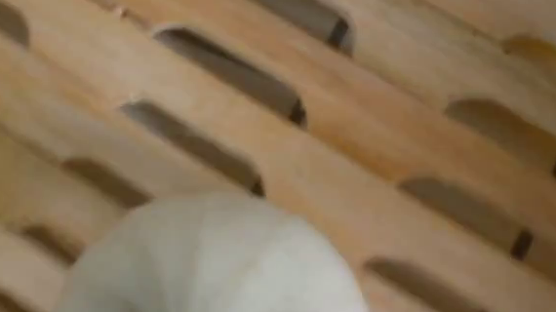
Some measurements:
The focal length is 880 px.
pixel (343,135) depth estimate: 5.8 in
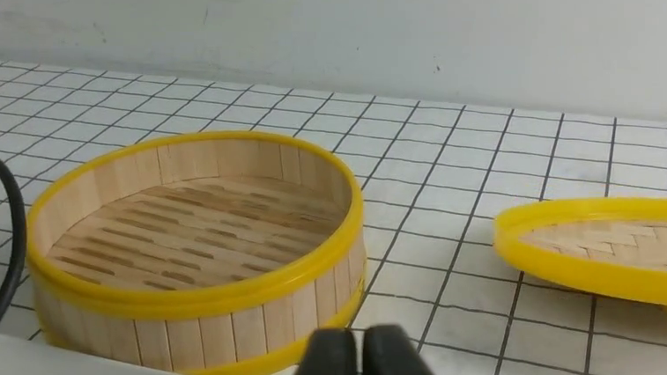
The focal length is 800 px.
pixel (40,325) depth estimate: 20.8 in
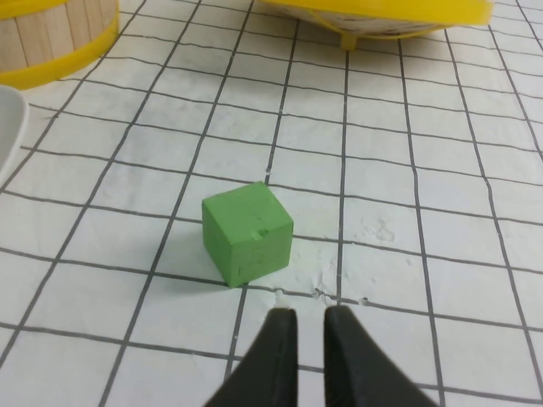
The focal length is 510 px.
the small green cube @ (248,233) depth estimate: 9.5 in
